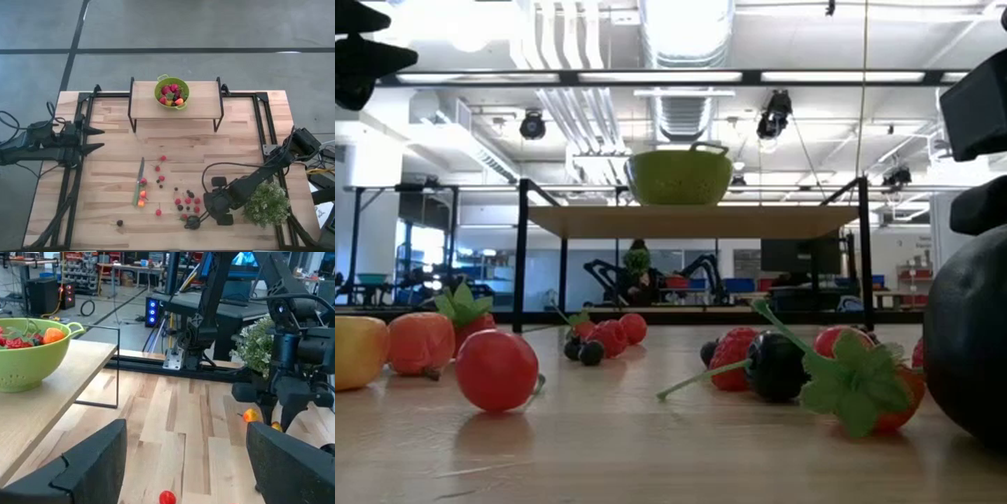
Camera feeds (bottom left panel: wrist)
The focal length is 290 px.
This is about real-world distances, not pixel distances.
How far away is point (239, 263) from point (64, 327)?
100.3cm

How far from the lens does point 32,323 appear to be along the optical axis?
0.41 m

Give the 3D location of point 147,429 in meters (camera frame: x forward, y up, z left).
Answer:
(0.557, -0.100, 0.039)

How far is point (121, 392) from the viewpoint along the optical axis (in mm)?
687

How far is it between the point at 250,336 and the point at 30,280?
3528 mm

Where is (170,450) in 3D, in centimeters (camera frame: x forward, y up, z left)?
(50.4, -12.8, -0.5)

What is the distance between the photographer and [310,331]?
0.47m

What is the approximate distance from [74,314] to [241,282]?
2.93m

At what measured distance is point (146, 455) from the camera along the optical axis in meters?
0.49

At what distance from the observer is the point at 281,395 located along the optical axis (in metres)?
0.49

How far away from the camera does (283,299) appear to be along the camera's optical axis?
0.49 m

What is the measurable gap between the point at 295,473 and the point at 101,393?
62.2 centimetres

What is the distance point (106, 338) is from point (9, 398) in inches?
117.82

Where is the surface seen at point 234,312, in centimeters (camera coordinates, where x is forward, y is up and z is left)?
(109.6, 24.8, -25.3)

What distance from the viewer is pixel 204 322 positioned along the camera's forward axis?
2.394ft

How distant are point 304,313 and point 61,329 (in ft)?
1.29

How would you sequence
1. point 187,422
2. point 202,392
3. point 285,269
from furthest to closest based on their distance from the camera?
1. point 202,392
2. point 187,422
3. point 285,269

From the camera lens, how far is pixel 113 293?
166.38 inches

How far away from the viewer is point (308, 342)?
1.565 ft

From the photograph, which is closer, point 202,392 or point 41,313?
point 202,392

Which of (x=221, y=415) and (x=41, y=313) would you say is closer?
(x=221, y=415)

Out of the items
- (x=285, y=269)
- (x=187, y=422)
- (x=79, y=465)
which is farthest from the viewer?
(x=187, y=422)

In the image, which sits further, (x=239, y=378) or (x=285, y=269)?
(x=239, y=378)
